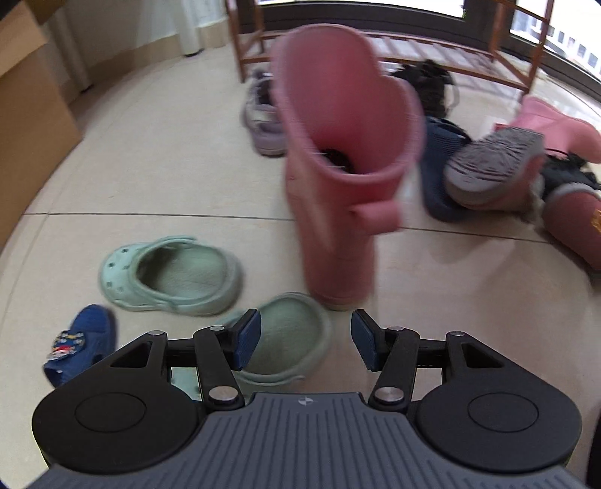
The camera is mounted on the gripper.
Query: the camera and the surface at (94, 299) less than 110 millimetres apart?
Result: Nope.
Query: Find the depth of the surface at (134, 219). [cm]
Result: 34.0 centimetres.
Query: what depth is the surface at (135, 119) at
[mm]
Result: 509 millimetres.
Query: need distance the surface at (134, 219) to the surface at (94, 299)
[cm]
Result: 12.5 centimetres.
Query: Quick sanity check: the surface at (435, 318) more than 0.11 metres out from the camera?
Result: Yep.
